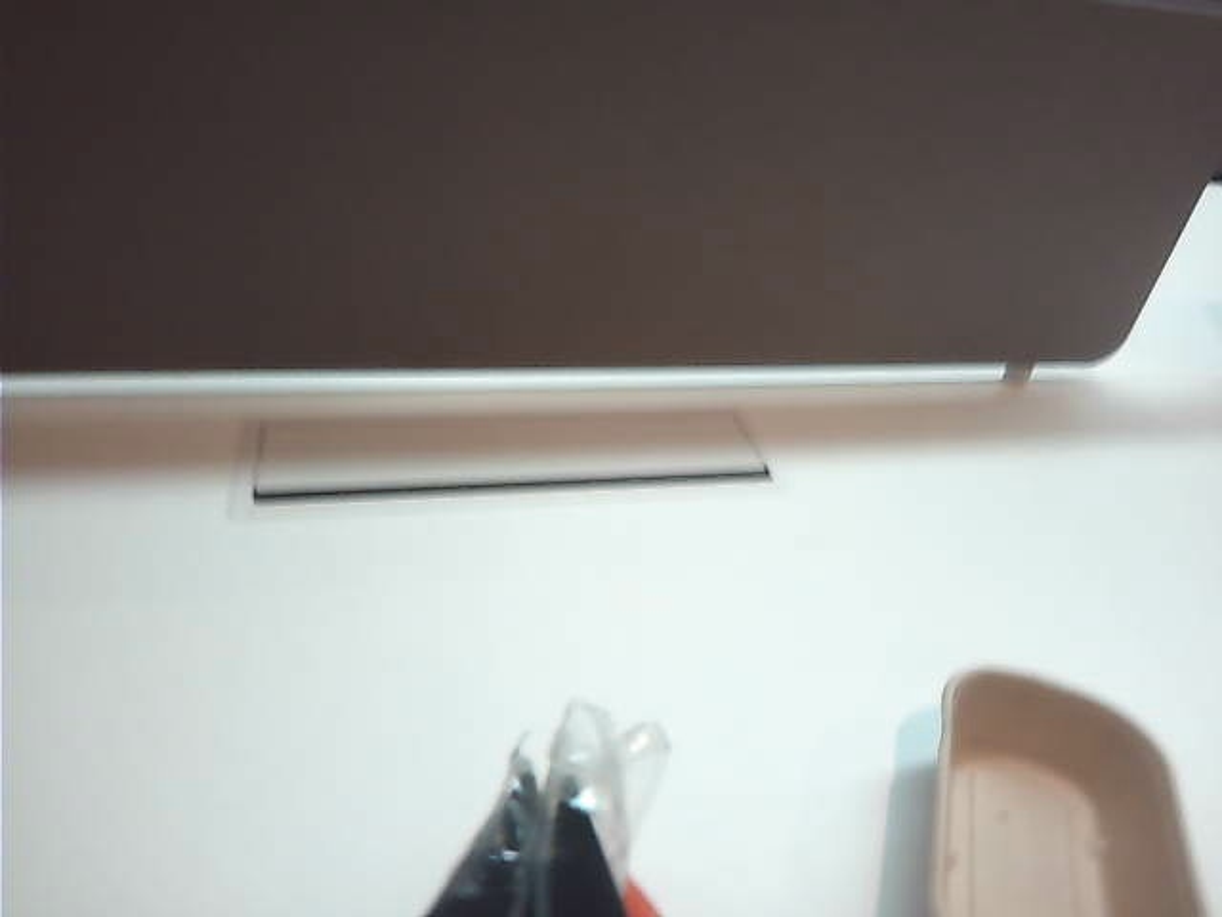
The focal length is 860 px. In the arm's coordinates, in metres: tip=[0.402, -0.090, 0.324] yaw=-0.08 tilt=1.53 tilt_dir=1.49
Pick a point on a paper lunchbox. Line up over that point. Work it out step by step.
Paper lunchbox: pixel (1041, 812)
Spot straight below the gripper: below the picture
Offset right in the picture ≈ 0.246 m
Offset up in the picture ≈ 0.230 m
Picture right, in the arm's axes = (cos(yaw), sin(yaw)) = (cos(-0.08), sin(-0.08)) = (0.997, -0.080)
Picture up, in the arm's axes = (-sin(yaw), cos(yaw)) = (0.080, 0.997)
Move = offset right * picture right + offset up * picture up = 0.246 * (0.997, -0.080) + 0.230 * (0.080, 0.997) = (0.264, 0.210) m
New position = tip + move = (0.402, -0.090) + (0.264, 0.210) = (0.666, 0.120) m
Length of the move = sqrt(0.264^2 + 0.210^2) = 0.337 m
Already lined up (within 0.02 m)? 0.337 >= 0.02, so no
